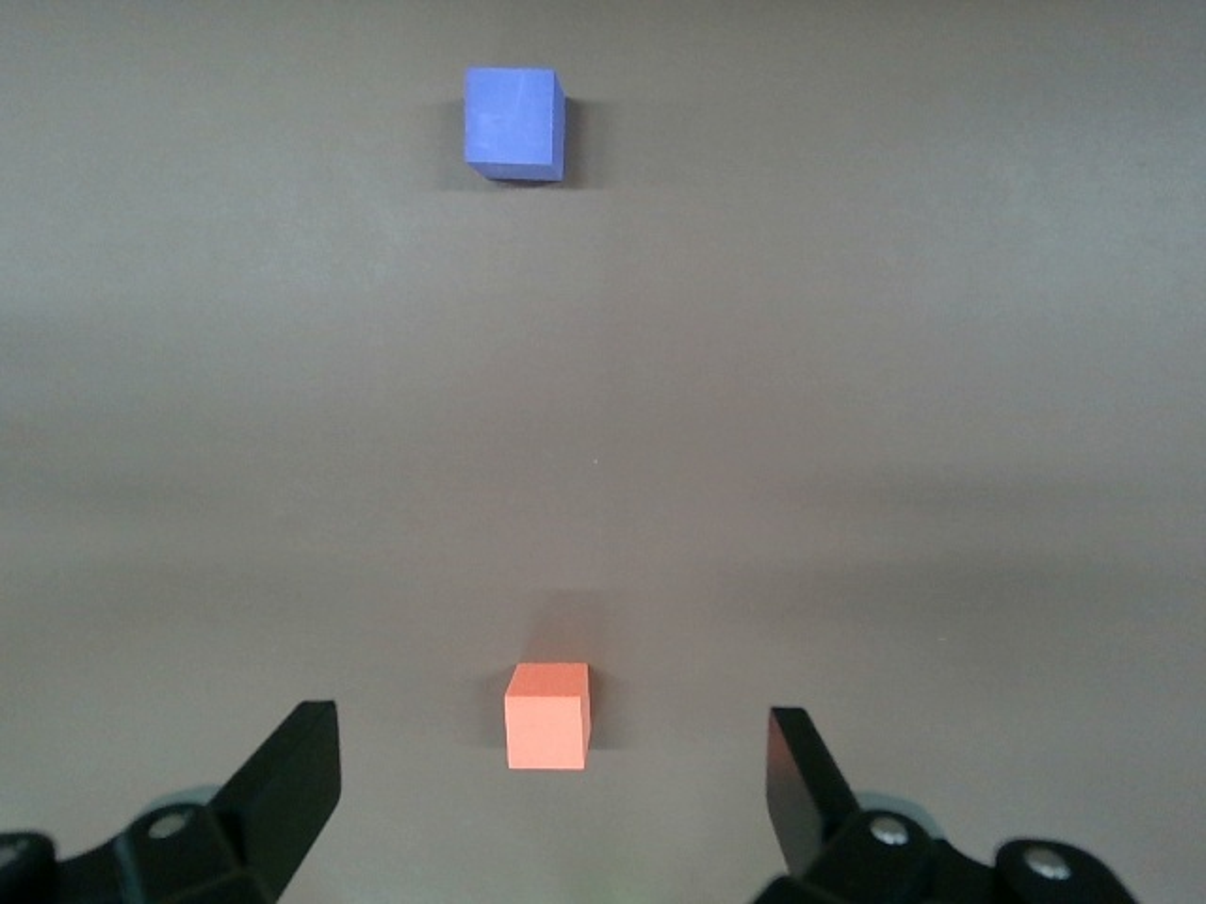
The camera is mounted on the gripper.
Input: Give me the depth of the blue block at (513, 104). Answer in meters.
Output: About 0.482 m from the camera.
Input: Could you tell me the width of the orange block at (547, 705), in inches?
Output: 2.6 in, roughly.
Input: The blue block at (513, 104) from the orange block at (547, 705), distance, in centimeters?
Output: About 43.7 cm, straight-line.
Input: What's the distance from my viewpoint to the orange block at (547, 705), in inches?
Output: That's 22.3 in.
